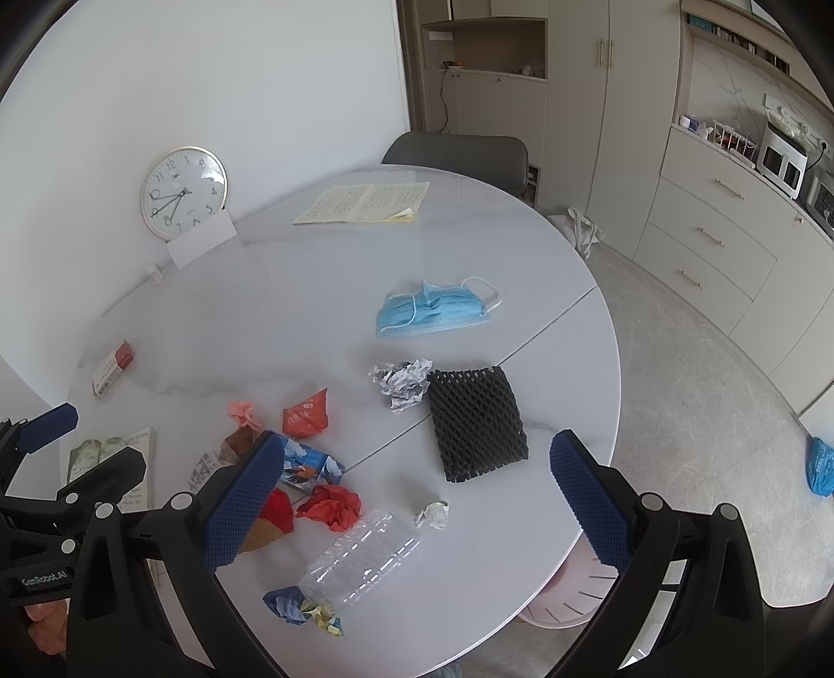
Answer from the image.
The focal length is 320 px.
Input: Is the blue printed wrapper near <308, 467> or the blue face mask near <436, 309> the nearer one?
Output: The blue printed wrapper
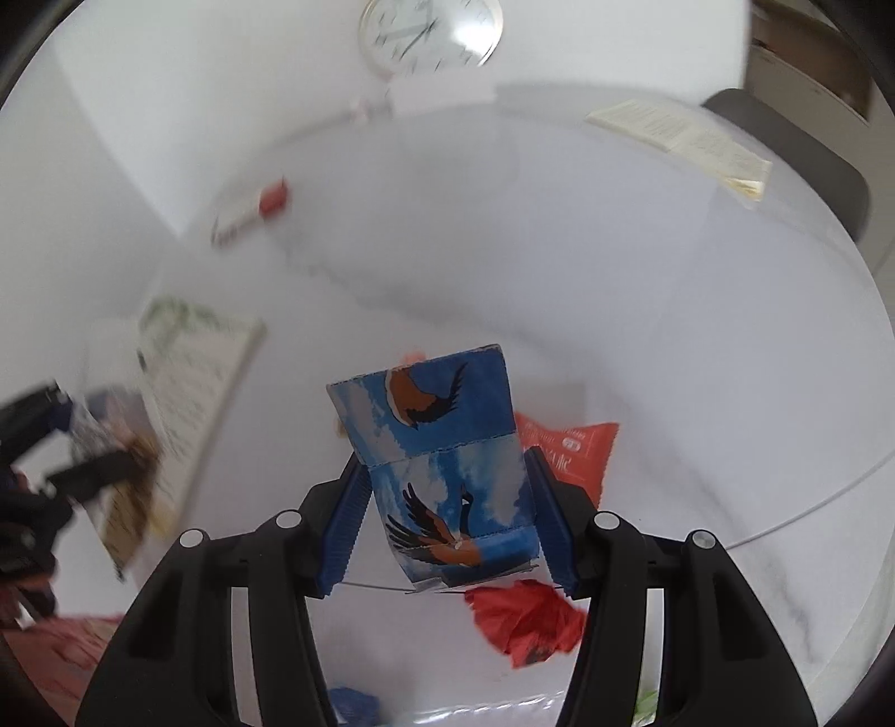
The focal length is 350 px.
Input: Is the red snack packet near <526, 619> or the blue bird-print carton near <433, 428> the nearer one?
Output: The blue bird-print carton
